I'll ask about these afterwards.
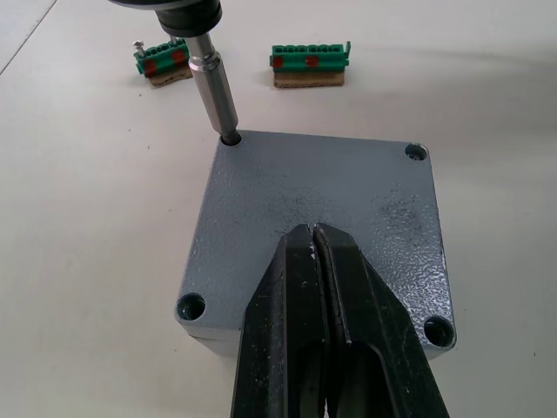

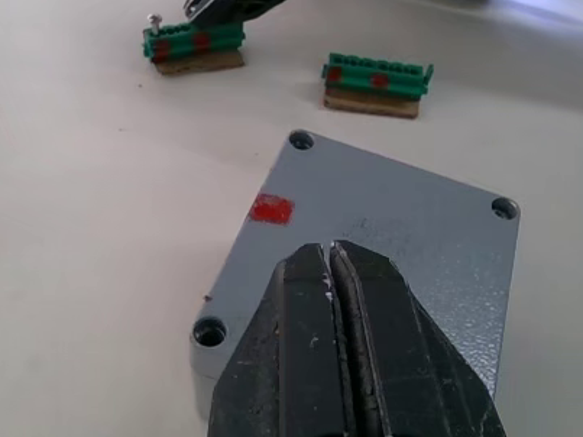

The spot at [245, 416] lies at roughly 61mm from the camera.
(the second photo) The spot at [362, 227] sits 146mm from the camera.
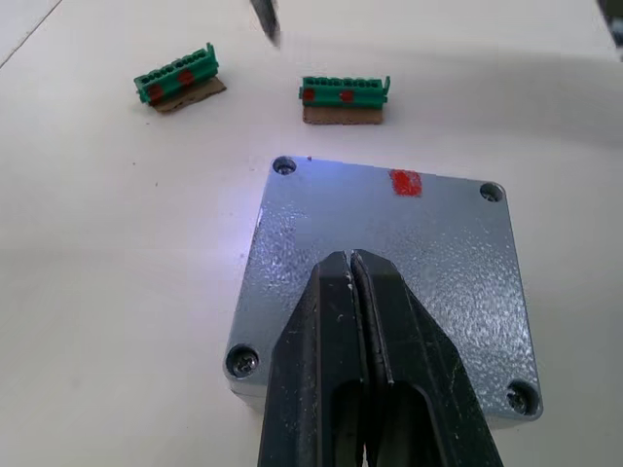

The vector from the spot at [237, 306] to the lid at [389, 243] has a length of 45mm.
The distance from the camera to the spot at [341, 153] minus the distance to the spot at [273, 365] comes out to 123mm.
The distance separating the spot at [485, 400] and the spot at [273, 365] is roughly 55mm.
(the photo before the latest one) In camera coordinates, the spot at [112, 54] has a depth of 256mm.
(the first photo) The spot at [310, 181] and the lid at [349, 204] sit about 16mm from each other.
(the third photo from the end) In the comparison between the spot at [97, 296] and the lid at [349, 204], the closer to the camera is the lid at [349, 204].
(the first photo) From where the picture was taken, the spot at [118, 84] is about 211mm away.
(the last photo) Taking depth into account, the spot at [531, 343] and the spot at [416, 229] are 42mm apart.
